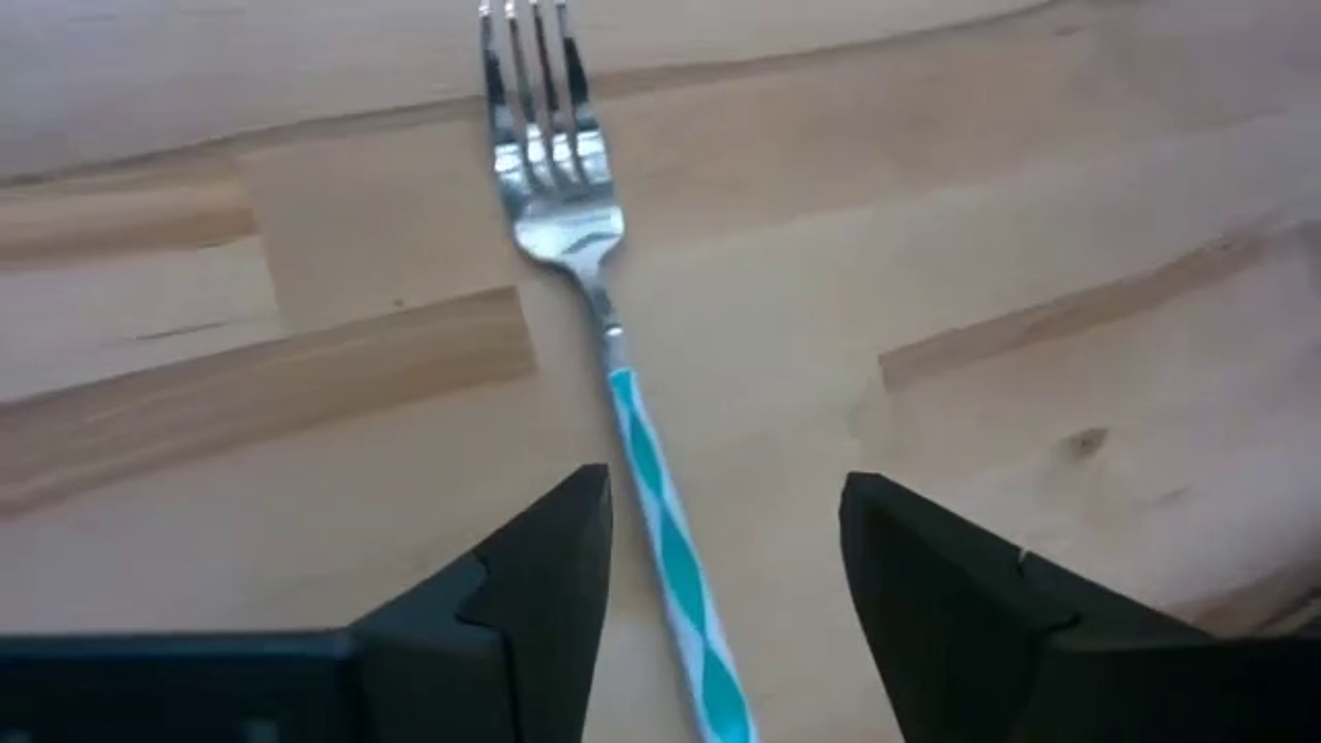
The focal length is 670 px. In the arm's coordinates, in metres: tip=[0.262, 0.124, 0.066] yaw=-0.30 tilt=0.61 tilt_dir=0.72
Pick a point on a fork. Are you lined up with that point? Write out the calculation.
Fork: pixel (622, 393)
Where the gripper would land if lowered vertically: (624, 493)
Error right in the image ≈ 0.000 m
Error up in the image ≈ 0.025 m
Image right, in the arm's axes = (cos(yaw), sin(yaw)) = (cos(-0.30), sin(-0.30)) = (0.955, -0.296)
Image up, in the arm's axes = (-sin(yaw), cos(yaw)) = (0.296, 0.955)
Move = error right × image right + error up × image up = 0.000 × (0.955, -0.296) + 0.025 × (0.296, 0.955) = (0.007, 0.024) m
New position = tip + move = (0.262, 0.124) + (0.007, 0.024) = (0.269, 0.148) m
Distance to move = √(0.007² + 0.024²) = 0.025 m
Lined up (within 0.02 m)? 0.025 ≥ 0.02, so no
